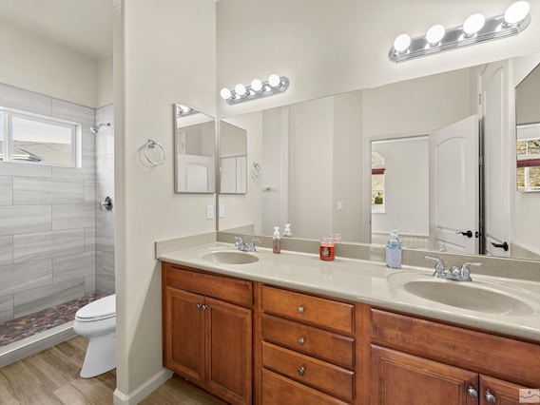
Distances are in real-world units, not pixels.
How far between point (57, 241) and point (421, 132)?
11.9ft

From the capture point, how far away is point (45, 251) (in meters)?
2.79

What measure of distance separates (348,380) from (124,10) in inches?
90.8

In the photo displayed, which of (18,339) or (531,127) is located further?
(18,339)

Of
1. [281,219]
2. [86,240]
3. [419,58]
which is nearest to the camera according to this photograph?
[419,58]

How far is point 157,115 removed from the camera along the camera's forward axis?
177 centimetres

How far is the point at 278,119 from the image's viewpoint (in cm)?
202

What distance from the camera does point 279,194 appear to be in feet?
6.67

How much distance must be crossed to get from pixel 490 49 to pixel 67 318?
394 centimetres

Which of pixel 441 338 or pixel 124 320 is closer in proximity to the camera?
pixel 441 338

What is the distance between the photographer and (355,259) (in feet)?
5.46

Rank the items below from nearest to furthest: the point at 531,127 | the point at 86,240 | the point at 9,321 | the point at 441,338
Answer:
the point at 441,338 → the point at 531,127 → the point at 9,321 → the point at 86,240

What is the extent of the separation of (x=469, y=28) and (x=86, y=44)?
3.54 meters

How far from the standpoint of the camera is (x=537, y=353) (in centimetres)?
78

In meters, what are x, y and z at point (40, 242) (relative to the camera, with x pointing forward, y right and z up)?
(2.75, -2.42, -0.43)

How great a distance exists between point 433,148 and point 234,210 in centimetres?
153

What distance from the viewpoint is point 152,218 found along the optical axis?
173 cm

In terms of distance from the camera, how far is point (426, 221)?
5.06 ft

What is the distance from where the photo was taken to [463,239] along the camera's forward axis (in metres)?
1.44

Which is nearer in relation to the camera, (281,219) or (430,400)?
(430,400)

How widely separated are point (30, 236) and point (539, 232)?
4011mm

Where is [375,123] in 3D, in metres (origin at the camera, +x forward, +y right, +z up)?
(1.66, 0.68, 0.51)

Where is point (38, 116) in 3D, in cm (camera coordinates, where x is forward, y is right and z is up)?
(277, -245, 91)
